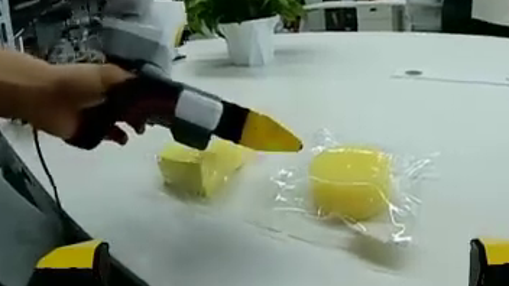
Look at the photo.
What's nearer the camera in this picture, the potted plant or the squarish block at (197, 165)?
Should be the squarish block.
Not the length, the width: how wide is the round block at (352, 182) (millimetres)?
Maybe 71 mm.
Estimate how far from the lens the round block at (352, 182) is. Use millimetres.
245 mm.
